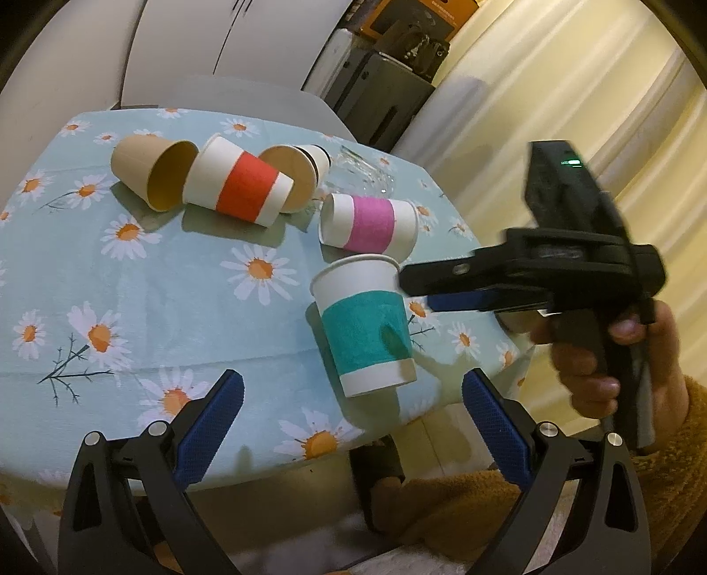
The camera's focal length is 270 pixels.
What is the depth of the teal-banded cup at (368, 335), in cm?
18.1
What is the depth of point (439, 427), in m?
0.733
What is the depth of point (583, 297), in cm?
11.2
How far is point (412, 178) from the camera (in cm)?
54.5
